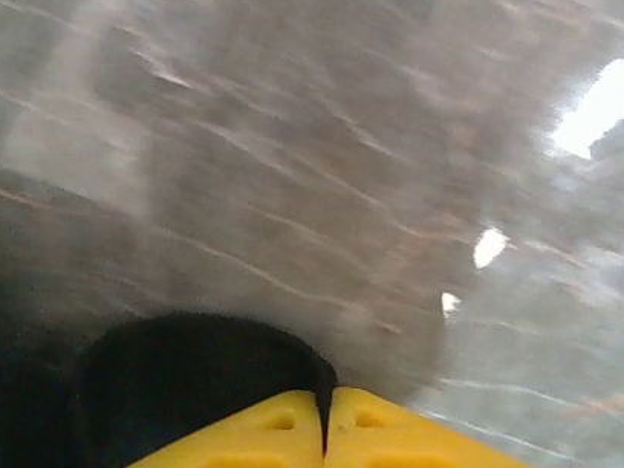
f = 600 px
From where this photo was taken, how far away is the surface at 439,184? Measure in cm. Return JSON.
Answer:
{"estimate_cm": 8.2}
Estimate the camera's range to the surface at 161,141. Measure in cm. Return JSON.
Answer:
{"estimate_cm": 8.0}
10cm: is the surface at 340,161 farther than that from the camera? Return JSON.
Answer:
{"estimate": false}
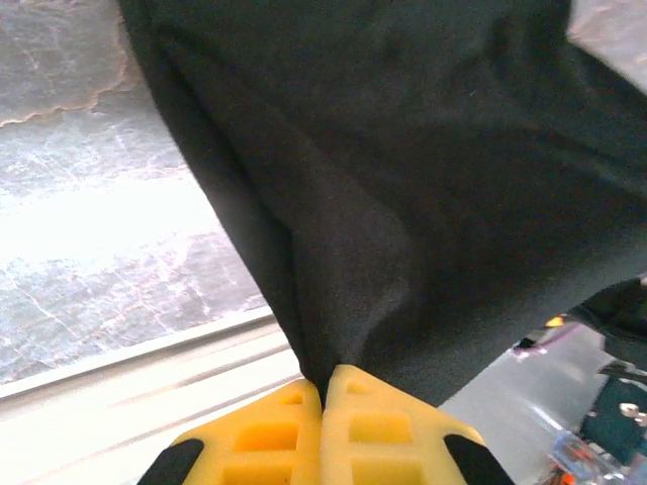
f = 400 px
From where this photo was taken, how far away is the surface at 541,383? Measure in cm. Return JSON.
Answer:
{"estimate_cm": 52.9}
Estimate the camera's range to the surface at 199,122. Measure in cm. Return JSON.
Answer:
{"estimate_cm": 16.8}
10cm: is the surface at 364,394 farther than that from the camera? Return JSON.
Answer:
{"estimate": false}
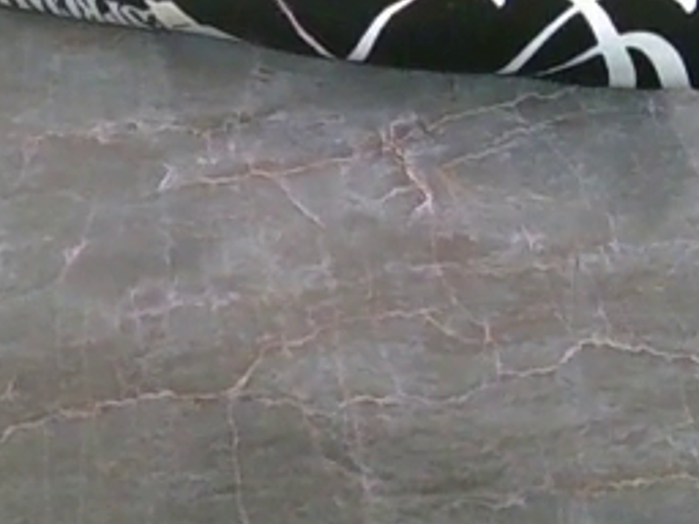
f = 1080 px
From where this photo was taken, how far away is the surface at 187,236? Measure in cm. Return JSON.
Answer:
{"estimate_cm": 19.4}
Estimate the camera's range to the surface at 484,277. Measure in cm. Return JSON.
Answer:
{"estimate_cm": 18.7}
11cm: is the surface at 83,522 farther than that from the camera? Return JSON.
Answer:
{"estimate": true}
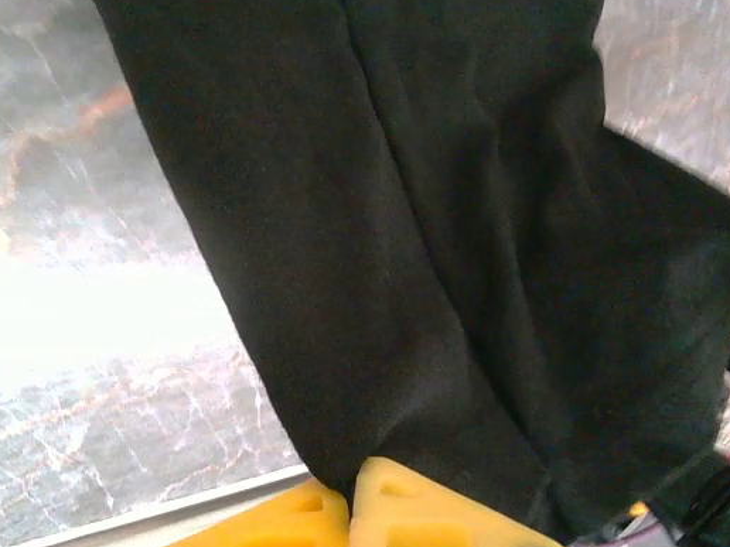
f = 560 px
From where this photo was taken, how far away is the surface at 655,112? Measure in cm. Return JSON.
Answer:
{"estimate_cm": 31.4}
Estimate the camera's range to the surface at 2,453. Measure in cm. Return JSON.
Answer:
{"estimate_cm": 21.0}
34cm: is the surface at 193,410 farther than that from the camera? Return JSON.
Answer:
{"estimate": false}
